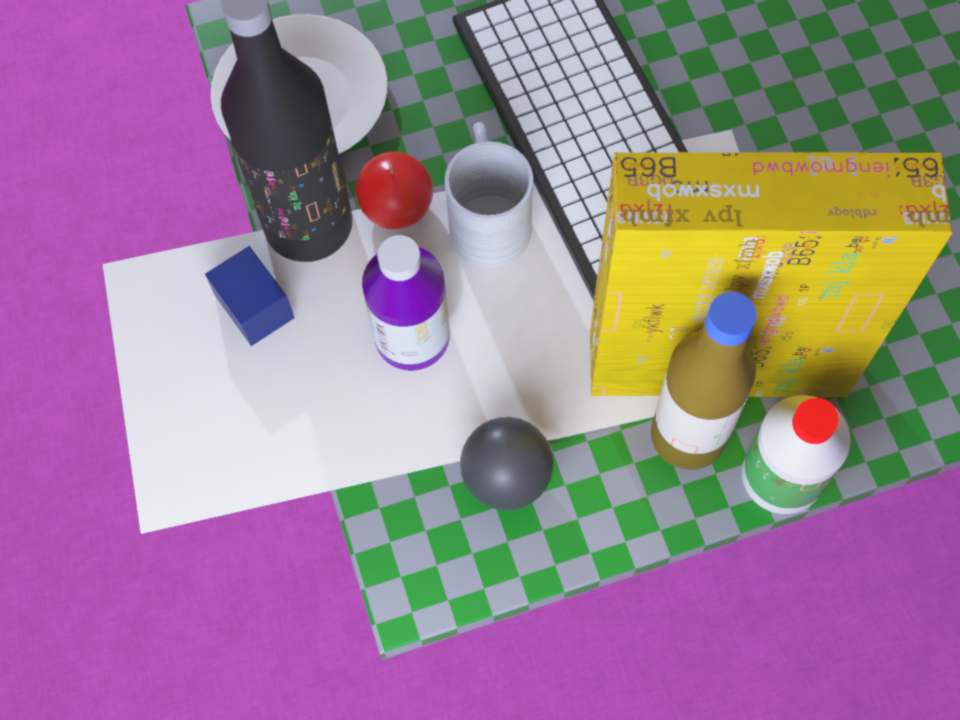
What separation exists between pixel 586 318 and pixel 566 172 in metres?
0.130

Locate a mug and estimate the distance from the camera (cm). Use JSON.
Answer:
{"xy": [489, 192], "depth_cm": 116.2}

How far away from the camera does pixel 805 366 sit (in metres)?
1.036

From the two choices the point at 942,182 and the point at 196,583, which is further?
the point at 196,583

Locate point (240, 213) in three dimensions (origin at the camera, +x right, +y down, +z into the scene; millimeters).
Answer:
(-386, -236, 2219)

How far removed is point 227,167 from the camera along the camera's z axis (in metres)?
2.251

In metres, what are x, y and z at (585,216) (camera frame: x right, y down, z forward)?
(0.088, -0.119, 1.143)

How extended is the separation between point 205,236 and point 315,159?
1228 mm

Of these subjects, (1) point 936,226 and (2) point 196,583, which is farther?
(2) point 196,583

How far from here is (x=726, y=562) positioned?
1.986m

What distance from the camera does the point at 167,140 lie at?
2273 mm

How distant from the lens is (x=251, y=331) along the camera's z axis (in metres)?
1.101

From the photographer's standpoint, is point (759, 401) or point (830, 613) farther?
point (830, 613)

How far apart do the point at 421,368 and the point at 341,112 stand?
0.253 metres

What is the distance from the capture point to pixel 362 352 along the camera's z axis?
1.119 metres

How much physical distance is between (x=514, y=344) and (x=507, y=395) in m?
0.045

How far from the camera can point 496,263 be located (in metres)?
1.139

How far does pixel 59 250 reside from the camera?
220.0cm
